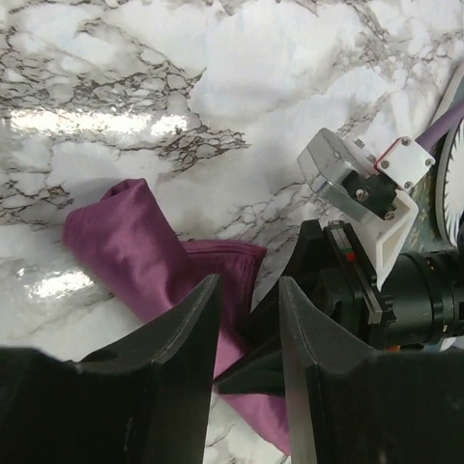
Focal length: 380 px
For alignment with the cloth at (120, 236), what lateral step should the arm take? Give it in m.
left 0.062 m
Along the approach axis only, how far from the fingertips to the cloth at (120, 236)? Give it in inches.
approximately 1.3 in
